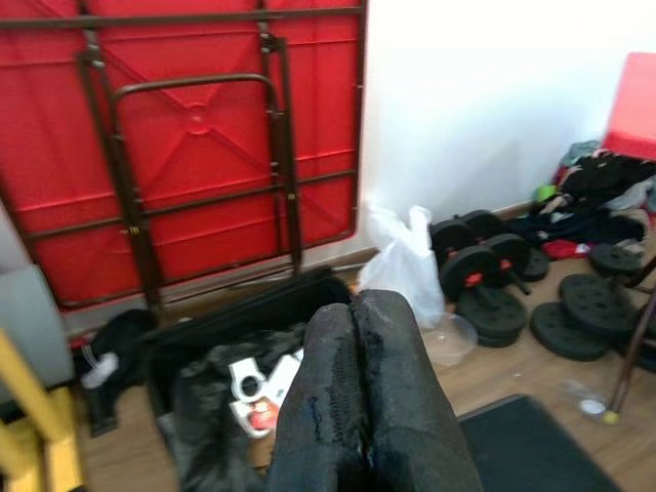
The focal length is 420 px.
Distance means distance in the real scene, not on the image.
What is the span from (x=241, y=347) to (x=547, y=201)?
1435 mm

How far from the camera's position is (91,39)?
77.9cm

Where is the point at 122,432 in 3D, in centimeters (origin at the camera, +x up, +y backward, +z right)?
(-44.9, -99.1, -51.4)

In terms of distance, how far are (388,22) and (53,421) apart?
4.117 feet

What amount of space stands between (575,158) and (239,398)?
166.4 centimetres

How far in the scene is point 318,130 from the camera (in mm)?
1100

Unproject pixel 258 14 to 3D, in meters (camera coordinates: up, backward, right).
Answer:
(0.503, -0.893, -0.166)

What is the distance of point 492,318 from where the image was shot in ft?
4.016

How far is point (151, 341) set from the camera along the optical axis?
0.829 meters

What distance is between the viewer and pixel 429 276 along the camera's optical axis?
1.243m

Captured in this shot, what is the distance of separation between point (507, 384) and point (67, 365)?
1081 millimetres

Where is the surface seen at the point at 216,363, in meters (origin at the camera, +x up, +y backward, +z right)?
(-0.253, -0.890, -0.255)

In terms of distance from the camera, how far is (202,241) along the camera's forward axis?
109.9 centimetres

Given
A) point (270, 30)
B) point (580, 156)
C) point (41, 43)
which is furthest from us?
point (580, 156)

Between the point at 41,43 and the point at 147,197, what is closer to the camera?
the point at 41,43

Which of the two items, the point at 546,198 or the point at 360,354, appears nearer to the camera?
the point at 360,354

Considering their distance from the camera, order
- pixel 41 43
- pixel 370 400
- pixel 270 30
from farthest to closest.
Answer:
pixel 270 30 > pixel 41 43 > pixel 370 400

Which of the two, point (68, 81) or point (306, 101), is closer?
point (68, 81)

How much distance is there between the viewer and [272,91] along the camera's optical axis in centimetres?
95.7

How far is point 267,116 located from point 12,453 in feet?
2.946

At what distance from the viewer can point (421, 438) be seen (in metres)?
0.063

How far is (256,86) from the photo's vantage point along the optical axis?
0.963 m

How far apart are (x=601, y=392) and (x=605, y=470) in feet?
0.734
